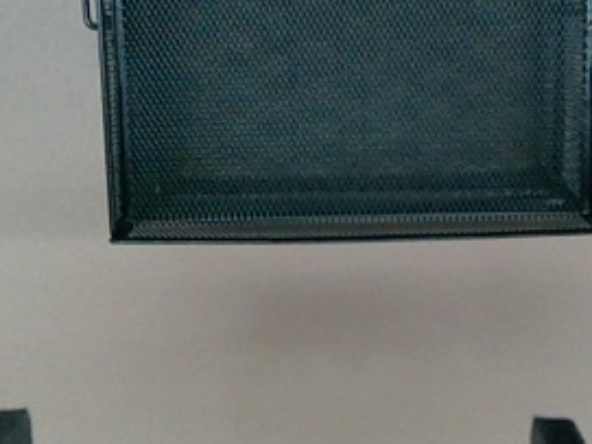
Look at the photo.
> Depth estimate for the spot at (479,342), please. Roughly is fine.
Around 58 cm.
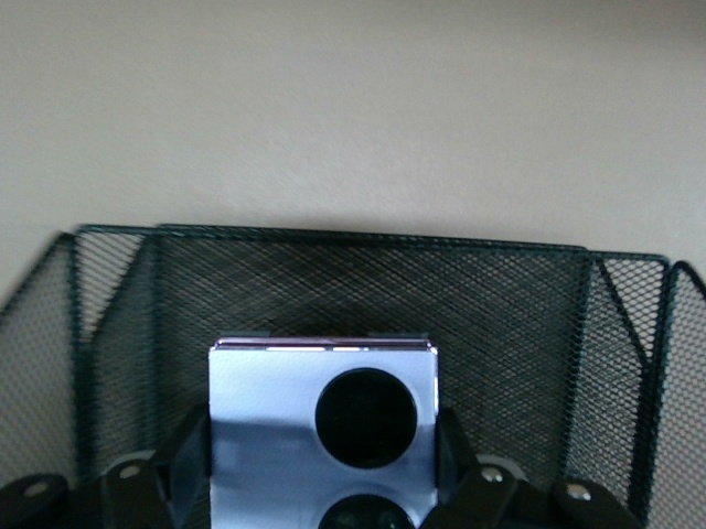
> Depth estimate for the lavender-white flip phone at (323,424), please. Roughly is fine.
Around 13 cm.
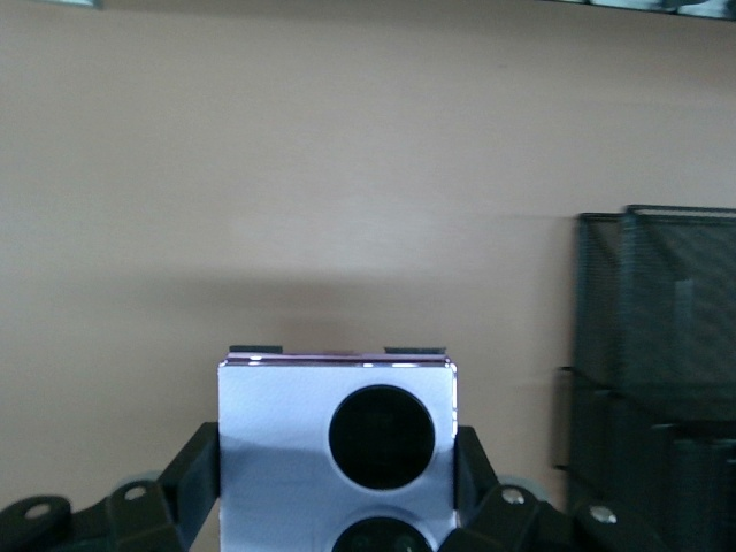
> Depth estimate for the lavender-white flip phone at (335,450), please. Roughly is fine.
Around 14 cm.
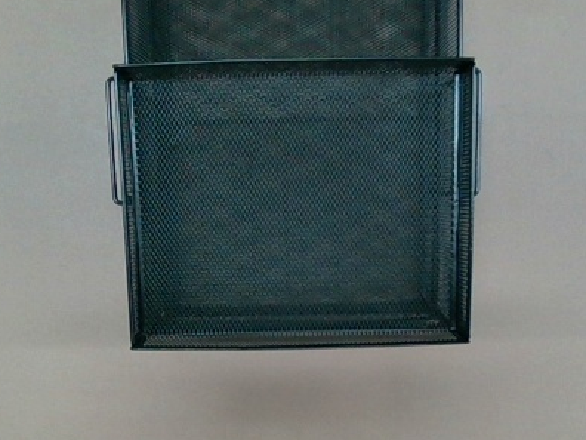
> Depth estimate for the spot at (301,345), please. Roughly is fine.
Around 41 cm.
